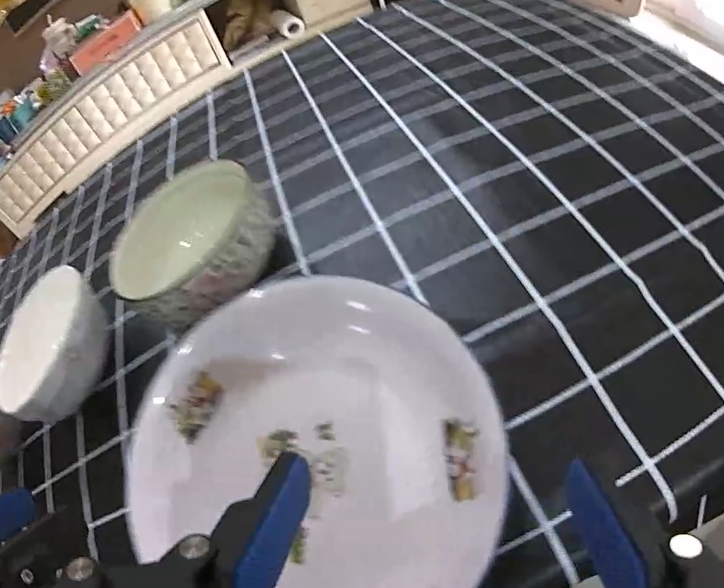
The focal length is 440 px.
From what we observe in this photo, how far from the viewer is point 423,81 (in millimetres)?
346

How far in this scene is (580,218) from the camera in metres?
0.222

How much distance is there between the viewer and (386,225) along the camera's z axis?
0.260 meters

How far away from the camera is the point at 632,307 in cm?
18.4

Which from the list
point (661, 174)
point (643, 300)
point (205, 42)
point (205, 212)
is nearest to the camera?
point (643, 300)

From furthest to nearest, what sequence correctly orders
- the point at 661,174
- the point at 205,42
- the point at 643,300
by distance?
the point at 205,42, the point at 661,174, the point at 643,300

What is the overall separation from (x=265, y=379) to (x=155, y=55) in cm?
160.4

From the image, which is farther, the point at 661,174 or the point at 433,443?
the point at 661,174

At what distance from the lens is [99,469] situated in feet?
0.767

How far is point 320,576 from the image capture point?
6.17 inches

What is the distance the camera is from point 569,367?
0.179 m

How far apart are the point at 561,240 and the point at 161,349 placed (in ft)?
0.841

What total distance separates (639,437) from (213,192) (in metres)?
0.281

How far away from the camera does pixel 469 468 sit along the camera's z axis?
0.149 m

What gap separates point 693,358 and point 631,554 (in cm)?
14.7

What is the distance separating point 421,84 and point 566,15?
0.717 feet

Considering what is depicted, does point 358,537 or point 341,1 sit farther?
point 341,1

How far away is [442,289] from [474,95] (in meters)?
0.188

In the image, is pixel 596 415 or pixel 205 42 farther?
pixel 205 42

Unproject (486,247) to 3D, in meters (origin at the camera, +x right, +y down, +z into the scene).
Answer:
(0.067, -0.027, 0.230)

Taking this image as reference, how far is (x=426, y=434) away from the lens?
0.174m

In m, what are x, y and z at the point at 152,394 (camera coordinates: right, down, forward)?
(-0.111, 0.048, 0.203)

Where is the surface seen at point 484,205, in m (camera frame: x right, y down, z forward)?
(0.071, -0.054, 0.247)
